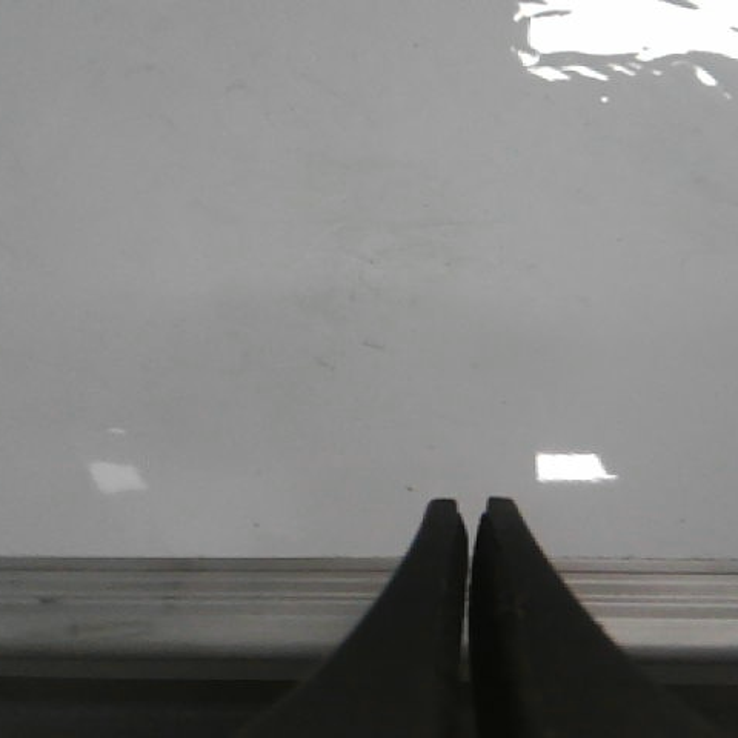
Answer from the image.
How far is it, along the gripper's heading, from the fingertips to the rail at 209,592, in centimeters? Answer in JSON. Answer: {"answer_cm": 5.0}
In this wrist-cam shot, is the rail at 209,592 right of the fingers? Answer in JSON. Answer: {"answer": false}
